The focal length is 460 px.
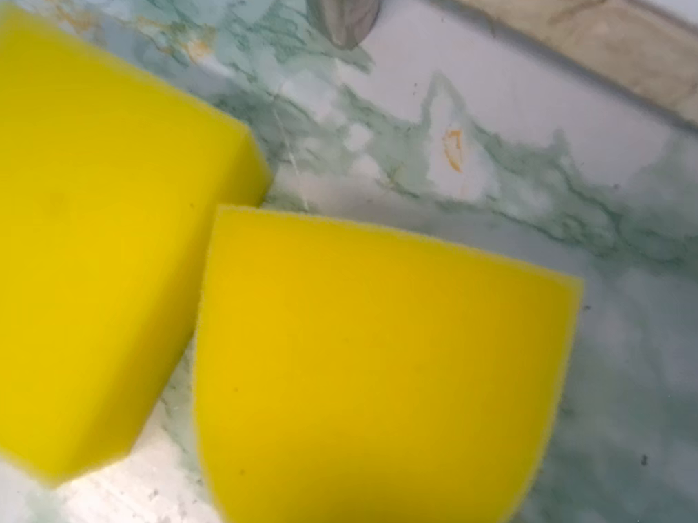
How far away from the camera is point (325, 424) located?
8.3 centimetres

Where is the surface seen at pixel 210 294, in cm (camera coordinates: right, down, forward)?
(-2.6, 0.6, 8.9)

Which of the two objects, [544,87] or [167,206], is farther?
[544,87]

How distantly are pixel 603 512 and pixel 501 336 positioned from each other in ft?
0.228

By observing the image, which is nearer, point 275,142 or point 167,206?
point 167,206

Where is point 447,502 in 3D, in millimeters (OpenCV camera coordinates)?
(18, 40, 80)

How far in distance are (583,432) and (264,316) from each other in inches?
3.60

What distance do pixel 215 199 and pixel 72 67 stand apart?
47mm

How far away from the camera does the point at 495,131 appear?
137 mm

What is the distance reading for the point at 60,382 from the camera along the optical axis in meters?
0.100

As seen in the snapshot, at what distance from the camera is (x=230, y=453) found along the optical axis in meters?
0.084

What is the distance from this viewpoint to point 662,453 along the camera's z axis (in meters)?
0.119

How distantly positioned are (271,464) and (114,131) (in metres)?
0.080

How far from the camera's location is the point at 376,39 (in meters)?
0.145

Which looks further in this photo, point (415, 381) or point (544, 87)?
point (544, 87)

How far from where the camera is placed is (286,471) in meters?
0.083

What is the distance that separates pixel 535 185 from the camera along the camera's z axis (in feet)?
0.440
